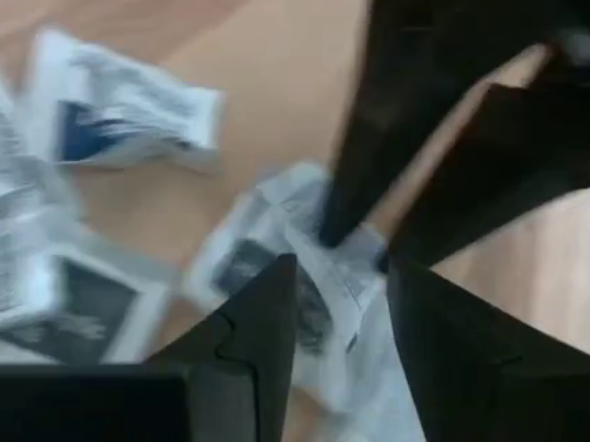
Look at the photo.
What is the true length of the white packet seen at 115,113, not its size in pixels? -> close to 52 millimetres
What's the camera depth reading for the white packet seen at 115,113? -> Its depth is about 114 millimetres.
